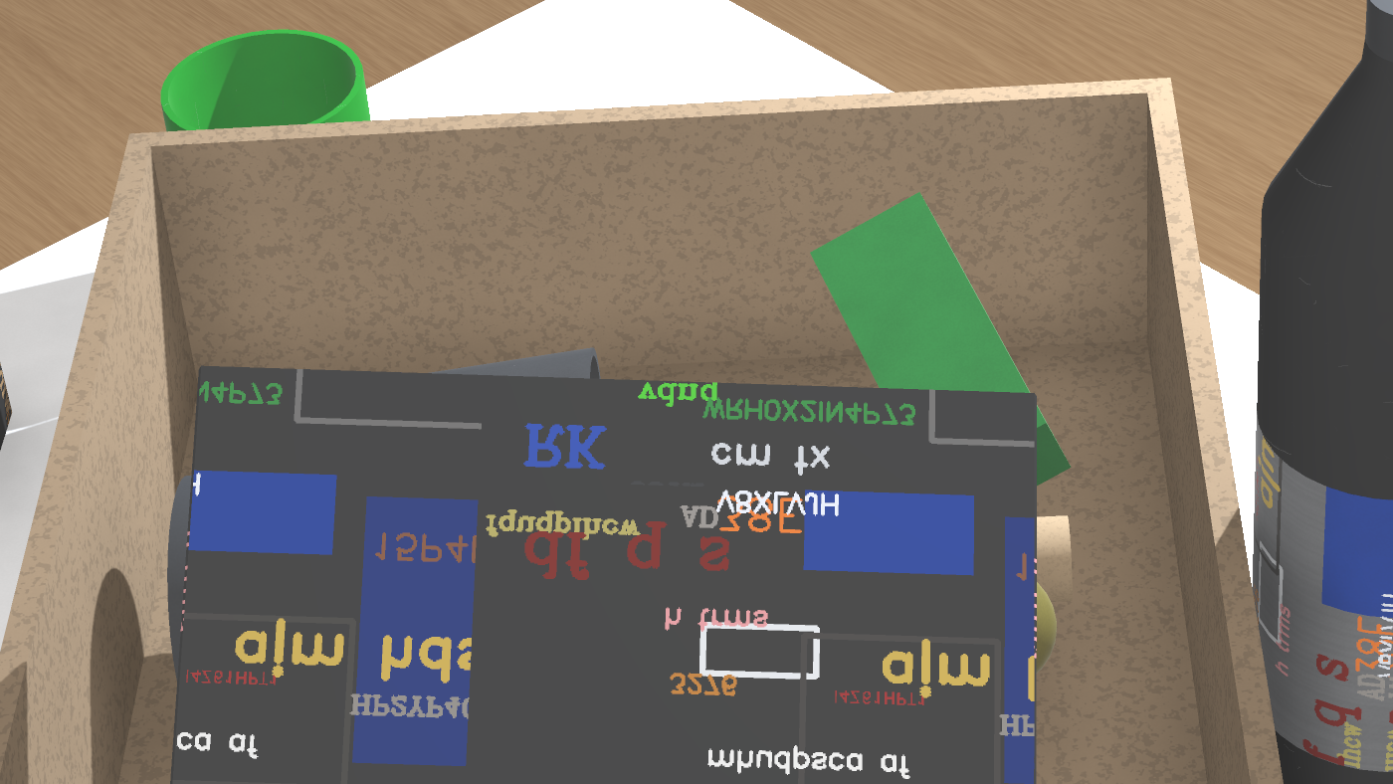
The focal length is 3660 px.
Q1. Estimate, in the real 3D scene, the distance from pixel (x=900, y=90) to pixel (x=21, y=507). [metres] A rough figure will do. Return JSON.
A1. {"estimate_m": 1.71}

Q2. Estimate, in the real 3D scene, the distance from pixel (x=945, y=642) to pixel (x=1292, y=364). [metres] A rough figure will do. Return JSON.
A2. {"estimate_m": 0.14}

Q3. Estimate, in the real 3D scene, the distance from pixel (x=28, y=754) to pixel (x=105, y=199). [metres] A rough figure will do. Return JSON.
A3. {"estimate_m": 1.89}

